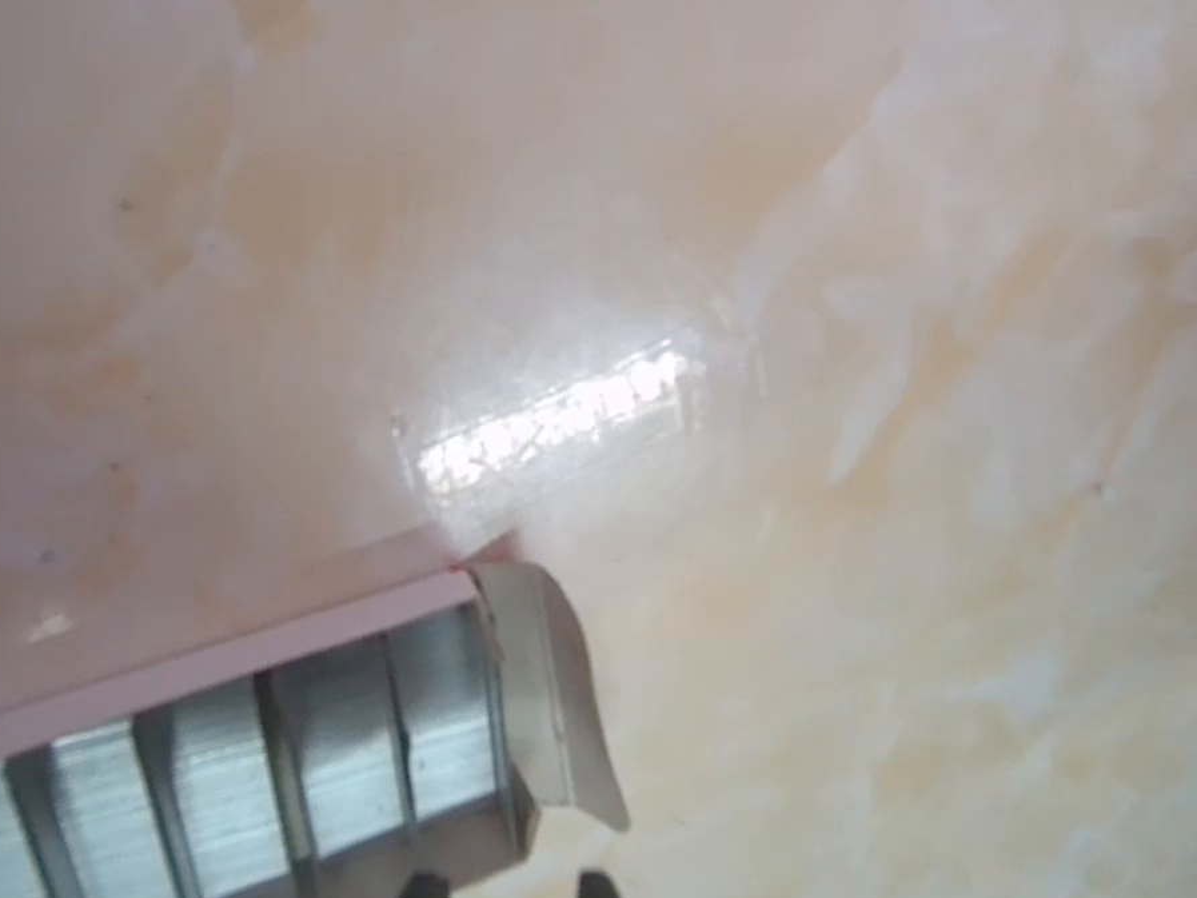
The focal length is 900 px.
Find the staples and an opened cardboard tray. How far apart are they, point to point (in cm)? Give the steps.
Staples: pixel (210, 819), depth ≈ 10.9 cm
Opened cardboard tray: pixel (143, 697), depth ≈ 10.1 cm
Difference across the image ≈ 1.7 cm
Depth difference = 10.9 − 10.1 = 0.8 cm
Distance = √(difference across the image² + depth difference²) = √(1.7² + 0.8²) = 1.9 cm
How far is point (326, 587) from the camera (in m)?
0.10
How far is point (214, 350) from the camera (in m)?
0.09
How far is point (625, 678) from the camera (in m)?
0.12
